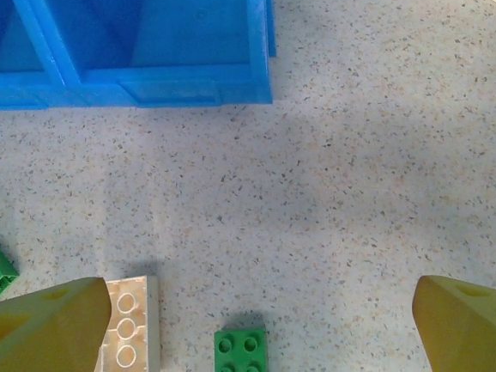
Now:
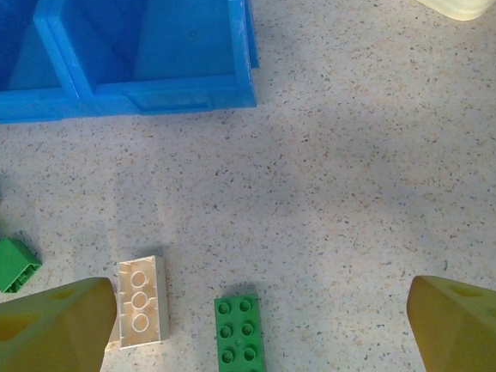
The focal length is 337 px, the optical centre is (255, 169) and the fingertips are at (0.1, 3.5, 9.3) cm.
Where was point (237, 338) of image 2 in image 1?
out of view
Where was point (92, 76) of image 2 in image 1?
[79, 60]
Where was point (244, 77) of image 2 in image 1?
[259, 68]
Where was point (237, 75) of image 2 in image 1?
[251, 65]
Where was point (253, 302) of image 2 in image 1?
[260, 339]
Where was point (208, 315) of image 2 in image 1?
[206, 348]
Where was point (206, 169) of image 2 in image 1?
[210, 174]
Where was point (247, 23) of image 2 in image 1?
[267, 2]
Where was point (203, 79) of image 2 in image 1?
[211, 68]
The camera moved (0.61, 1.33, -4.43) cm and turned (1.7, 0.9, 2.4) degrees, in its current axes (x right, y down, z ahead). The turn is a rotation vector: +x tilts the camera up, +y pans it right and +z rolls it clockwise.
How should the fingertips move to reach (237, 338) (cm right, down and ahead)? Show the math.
Match in image 1: out of view, so can't triangulate
Depth by eye ≈ 24.0 cm
Right of the camera ≈ -1.3 cm
Down from the camera ≈ 12.2 cm
From the fingertips = (right, down, depth) − fingertips = (-1.3, 12.2, 24.0) − (0.1, 3.5, 9.3) = (-1.4, 8.7, 14.7) cm
Between the fingers? no
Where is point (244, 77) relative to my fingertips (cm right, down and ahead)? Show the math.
Match in image 1: (259, 68)
Lens distortion: small
Without the rotation = (259, 68) rotated by (-1.7, -0.9, -2.4) degrees = (250, 79)
Shift in x = 250 − 244 = 6 px, too small to triangulate
Depth by eye ≈ 27.2 cm
Right of the camera = (x − centre x) × depth / focal length = (244 − 255) × 27.2 / 337 = -0.9 cm
Down from the camera = (y − centre y) × depth / focal length = (77 − 169) × 27.2 / 337 = -7.4 cm
From the fingertips = (right, down, depth) − fingertips = (-0.9, -7.4, 27.2) − (0.1, 3.5, 9.3) = (-1.0, -10.9, 17.9) cm
Between the fingers? no
